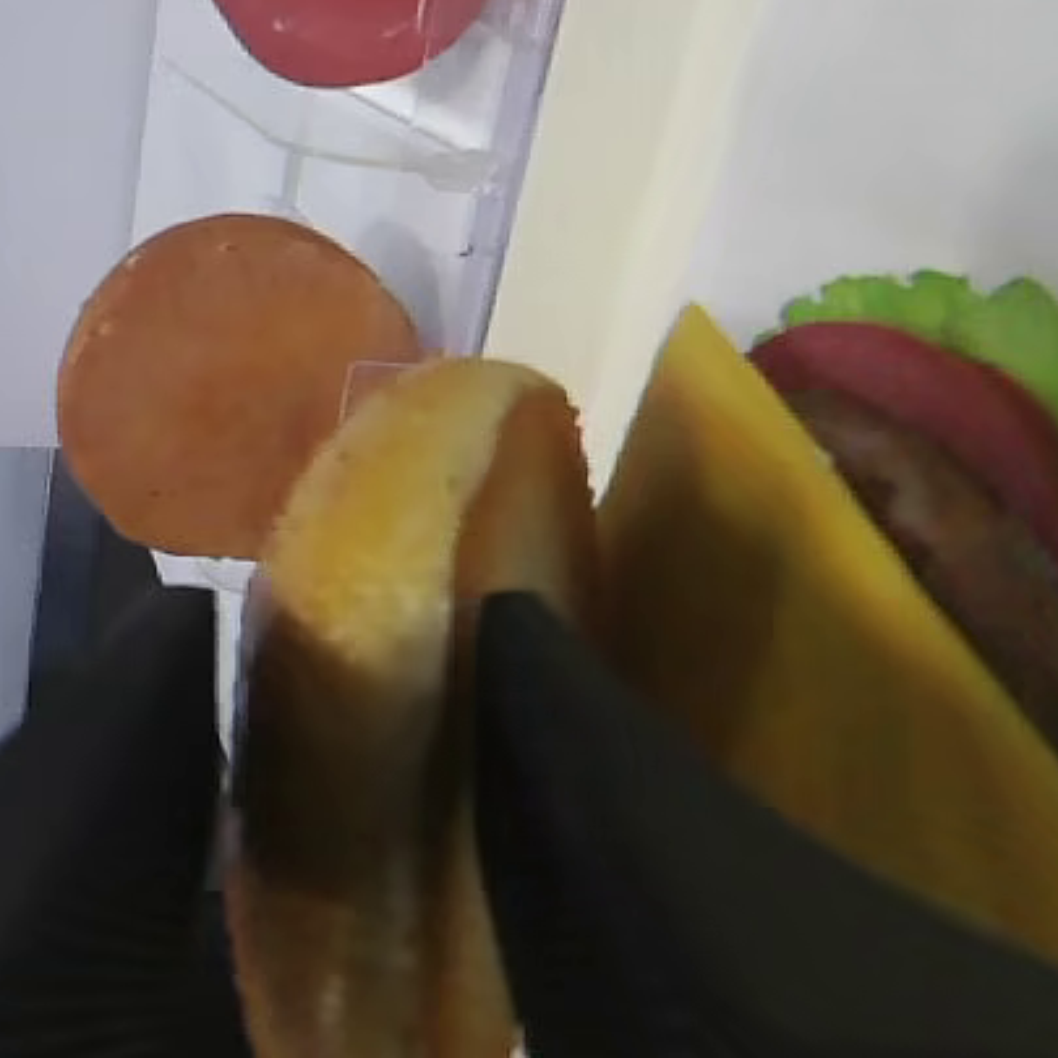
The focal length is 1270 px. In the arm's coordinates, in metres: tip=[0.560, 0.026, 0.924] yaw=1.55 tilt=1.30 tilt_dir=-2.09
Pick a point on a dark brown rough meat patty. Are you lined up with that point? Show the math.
Dark brown rough meat patty: pixel (978, 562)
Where the gripper would land if lowered straight down: (827, 641)
Offset right in the picture ≈ 0.013 m
Offset up in the picture ≈ 0.008 m
Picture right, in the arm's axes = (cos(yaw), sin(yaw)) = (cos(1.55), sin(1.55)) = (0.021, 1.000)
Picture up, in the arm's axes = (-sin(yaw), cos(yaw)) = (-1.000, 0.021)
Move = offset right × picture right + offset up × picture up = 0.013 × (0.021, 1.000) + 0.008 × (-1.000, 0.021) = (-0.008, 0.013) m
Goal = tip + move = (0.560, 0.026) + (-0.008, 0.013) = (0.552, 0.039) m
Length of the move = √((-0.008)² + 0.013²) = 0.015 m
Lined up (within 0.02 m)? 0.015 < 0.02, so yes
